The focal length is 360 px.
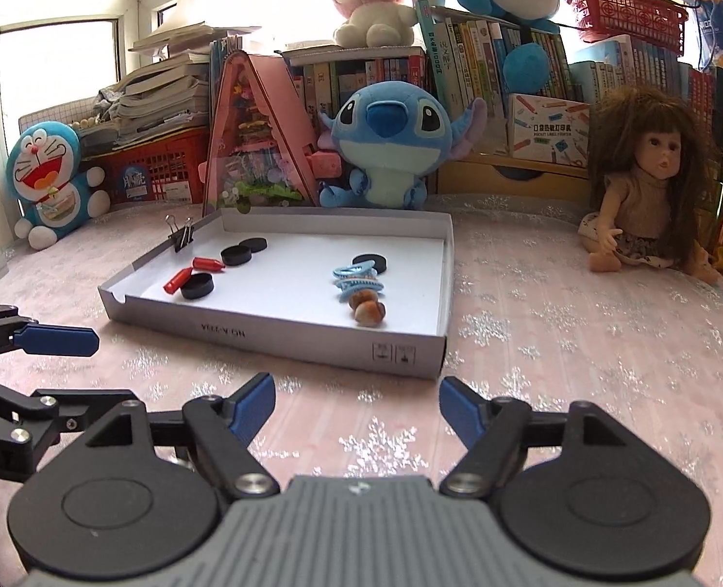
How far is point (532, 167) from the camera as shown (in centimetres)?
45.4

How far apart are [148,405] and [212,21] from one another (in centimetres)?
63.4

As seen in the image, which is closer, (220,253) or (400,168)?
(220,253)

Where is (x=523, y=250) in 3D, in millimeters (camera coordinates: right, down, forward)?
(188, -50, 389)

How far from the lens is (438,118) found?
389 mm

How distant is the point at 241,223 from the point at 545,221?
41.4cm

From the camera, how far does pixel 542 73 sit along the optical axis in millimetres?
394

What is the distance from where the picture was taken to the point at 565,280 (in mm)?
327

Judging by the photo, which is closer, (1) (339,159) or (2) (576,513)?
(2) (576,513)

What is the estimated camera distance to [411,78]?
442 millimetres

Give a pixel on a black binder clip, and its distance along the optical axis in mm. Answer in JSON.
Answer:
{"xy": [183, 236], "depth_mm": 381}

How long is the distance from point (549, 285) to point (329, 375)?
0.761 ft

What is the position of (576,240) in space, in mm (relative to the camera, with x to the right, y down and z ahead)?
(284, -69, 415)

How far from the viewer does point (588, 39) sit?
41.2cm

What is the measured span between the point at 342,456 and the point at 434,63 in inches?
20.60

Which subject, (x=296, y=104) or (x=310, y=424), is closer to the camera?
(x=310, y=424)

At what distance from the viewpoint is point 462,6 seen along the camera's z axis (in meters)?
0.405

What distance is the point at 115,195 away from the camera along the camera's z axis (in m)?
0.620

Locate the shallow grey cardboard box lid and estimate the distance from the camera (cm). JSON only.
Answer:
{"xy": [268, 331], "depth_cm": 23.3}
